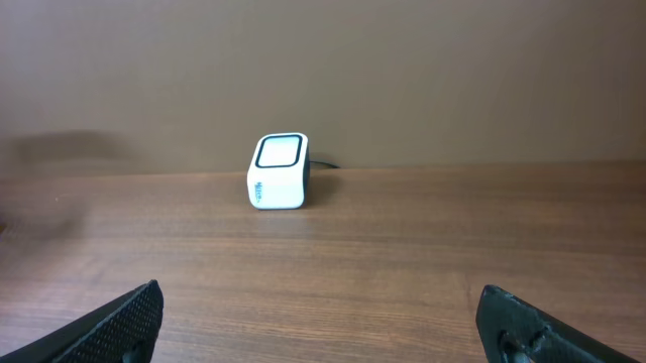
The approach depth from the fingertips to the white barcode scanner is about 40.3 centimeters.
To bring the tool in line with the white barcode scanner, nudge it left.
